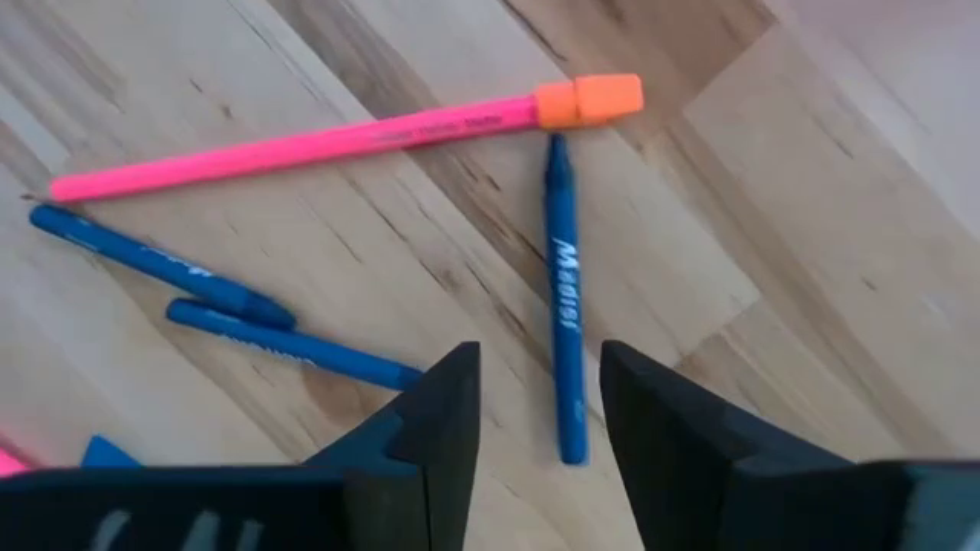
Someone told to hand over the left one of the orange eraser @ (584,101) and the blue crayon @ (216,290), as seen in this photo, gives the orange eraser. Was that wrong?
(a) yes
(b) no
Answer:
a
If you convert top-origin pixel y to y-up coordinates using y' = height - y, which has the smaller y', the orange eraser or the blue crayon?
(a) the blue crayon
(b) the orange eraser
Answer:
a
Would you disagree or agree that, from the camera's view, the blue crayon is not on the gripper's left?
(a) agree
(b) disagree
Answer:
b
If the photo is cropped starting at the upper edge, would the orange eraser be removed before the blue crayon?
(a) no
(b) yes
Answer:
b
